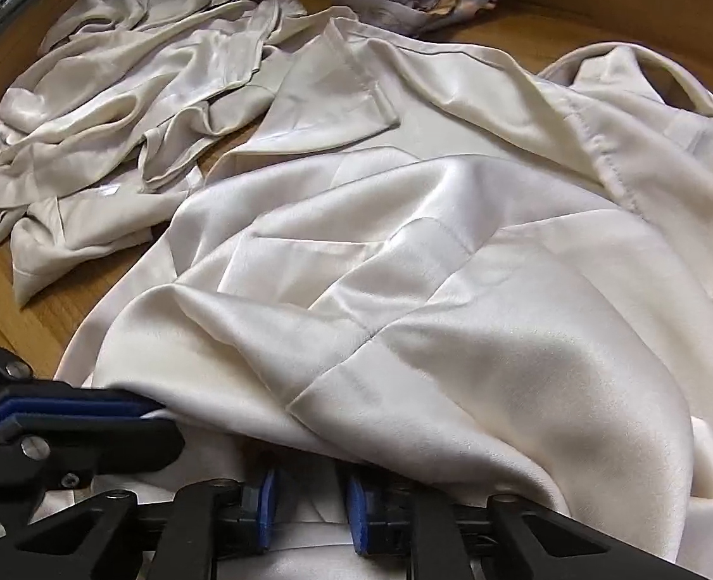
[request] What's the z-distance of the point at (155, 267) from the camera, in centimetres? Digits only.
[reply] 24.9
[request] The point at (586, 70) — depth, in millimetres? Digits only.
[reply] 208
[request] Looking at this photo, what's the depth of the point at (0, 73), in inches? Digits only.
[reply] 16.8
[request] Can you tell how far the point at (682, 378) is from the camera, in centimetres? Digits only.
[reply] 12.3
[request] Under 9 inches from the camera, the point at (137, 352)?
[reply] Yes.
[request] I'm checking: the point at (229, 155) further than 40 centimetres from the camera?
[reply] No.
